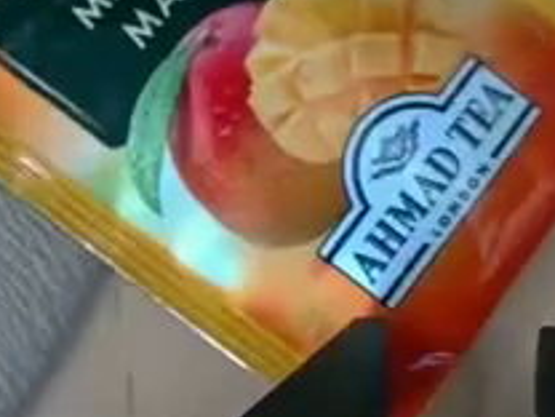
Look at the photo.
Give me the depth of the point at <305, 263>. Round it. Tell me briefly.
It's about 4 in away.
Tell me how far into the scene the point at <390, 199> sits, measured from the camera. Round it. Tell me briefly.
Maybe 4 in.
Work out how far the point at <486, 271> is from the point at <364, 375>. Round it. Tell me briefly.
Straight line: 1 in.
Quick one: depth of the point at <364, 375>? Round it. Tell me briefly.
The point at <364, 375> sits about 3 in away.
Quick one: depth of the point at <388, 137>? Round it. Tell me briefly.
Somewhere near 4 in.
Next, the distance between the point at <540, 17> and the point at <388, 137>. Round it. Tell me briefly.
That's roughly 1 in.
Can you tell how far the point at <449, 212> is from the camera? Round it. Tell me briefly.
4 in.
